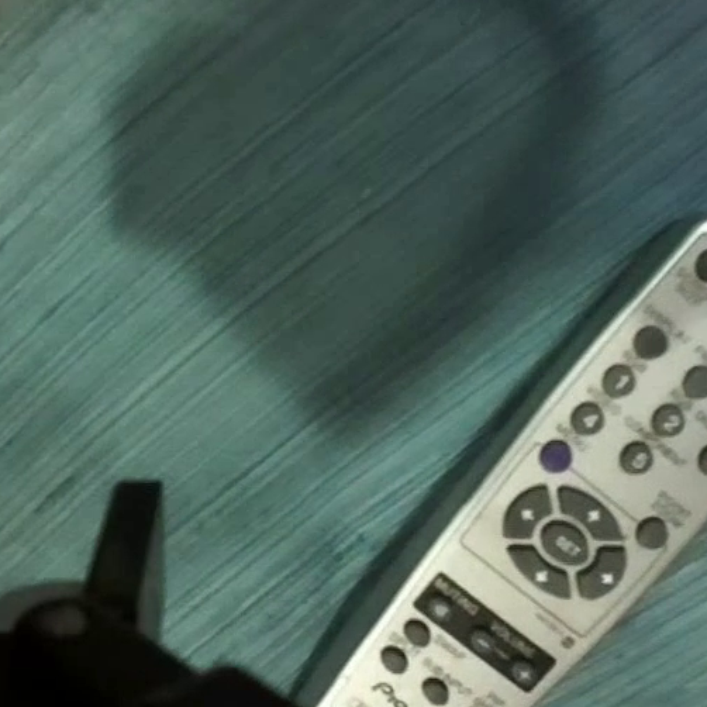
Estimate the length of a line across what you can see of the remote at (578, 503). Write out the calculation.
Actual span ≈ 4.6 cm
Edges: (498, 438), (662, 573)
Span in the image = √((662 − 498)² + (573 − 438)²) = 212 px
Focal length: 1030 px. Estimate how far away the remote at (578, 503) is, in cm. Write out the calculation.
Distance from the camera = focal length × actual span ÷ span in the image = 1030 × 4.6 ÷ 212 = 22.3 cm
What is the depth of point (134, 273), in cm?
24.7
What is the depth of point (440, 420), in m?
0.24
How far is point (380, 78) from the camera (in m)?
0.24
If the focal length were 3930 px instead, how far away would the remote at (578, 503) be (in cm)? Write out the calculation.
Distance from the camera = focal length × actual span ÷ span in the image = 3930 × 4.6 ÷ 212 = 85.3 cm
